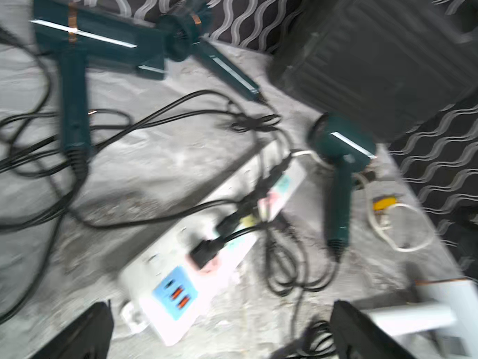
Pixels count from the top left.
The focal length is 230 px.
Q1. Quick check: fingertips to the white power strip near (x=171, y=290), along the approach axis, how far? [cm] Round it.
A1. about 9 centimetres

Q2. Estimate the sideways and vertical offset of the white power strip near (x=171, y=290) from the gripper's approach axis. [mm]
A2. 49 millimetres to the left and 95 millimetres down

